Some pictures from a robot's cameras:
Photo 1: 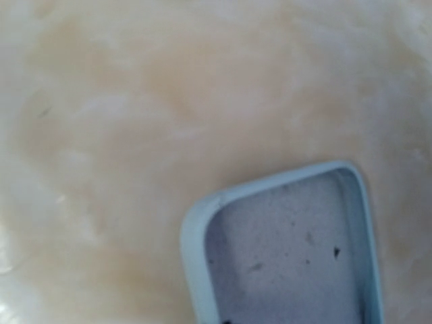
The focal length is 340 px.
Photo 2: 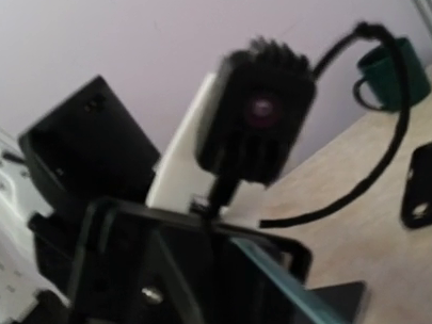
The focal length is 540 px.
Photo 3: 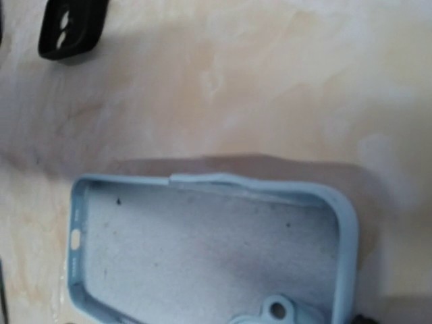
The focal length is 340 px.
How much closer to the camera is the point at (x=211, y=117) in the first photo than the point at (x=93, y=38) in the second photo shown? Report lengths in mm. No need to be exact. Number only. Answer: 663
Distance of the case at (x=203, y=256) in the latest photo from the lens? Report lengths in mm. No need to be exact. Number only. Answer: 132
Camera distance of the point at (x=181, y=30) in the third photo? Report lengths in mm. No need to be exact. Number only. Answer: 158
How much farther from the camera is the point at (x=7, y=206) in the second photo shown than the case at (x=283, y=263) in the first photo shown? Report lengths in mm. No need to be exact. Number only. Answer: 234
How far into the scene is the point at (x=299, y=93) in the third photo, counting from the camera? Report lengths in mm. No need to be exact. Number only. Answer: 118
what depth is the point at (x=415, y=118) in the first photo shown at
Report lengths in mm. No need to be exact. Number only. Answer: 144
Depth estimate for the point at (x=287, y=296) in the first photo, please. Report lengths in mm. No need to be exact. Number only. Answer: 120
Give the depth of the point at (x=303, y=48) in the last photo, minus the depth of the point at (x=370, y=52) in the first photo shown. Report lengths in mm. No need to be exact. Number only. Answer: -21
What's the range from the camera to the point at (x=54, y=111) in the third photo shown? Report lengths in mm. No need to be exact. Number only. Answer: 234
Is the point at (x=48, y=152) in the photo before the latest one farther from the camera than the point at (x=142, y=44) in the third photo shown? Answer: Yes.
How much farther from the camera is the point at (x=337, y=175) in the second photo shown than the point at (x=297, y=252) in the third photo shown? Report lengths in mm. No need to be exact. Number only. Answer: 626
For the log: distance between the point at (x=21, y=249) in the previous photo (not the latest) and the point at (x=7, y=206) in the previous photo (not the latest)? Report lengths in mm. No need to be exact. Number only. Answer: 32
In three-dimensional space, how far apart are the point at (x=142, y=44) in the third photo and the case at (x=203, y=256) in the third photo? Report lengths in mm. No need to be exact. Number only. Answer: 114
